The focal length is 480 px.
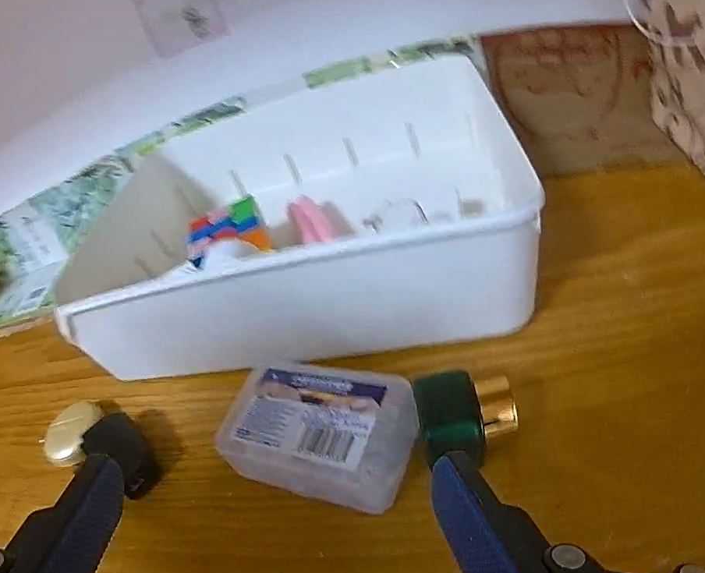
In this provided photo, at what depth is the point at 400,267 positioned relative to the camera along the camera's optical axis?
0.736ft

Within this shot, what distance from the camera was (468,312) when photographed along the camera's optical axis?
0.800 ft

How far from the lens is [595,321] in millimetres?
247

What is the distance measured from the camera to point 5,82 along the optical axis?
0.38 metres

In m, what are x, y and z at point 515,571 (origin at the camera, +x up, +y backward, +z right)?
(-0.048, -0.070, 0.030)

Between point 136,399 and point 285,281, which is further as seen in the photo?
point 136,399

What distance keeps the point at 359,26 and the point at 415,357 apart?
0.28 meters

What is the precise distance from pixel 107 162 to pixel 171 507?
1.214 feet

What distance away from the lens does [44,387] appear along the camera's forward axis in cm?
35.2

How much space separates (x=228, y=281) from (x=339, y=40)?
0.26 metres

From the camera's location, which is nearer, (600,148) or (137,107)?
(600,148)

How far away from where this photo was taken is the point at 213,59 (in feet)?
1.27

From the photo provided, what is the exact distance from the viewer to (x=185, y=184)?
462mm

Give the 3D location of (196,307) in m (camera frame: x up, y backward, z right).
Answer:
(-0.011, -0.252, -0.084)

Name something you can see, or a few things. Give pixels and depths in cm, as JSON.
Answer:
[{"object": "cream round compact", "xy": [70, 432], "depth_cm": 27.5}, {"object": "black plug adapter", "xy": [132, 451], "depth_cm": 24.3}, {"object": "label", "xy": [320, 436], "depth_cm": 20.5}, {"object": "gold cap", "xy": [500, 408], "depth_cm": 19.1}, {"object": "white bin", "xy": [312, 319], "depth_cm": 25.5}, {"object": "colourful puzzle cube", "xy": [230, 227], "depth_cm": 32.8}]

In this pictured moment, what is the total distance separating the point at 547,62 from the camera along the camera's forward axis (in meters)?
0.37

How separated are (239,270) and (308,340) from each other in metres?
0.06

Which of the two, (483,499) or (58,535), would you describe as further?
(483,499)
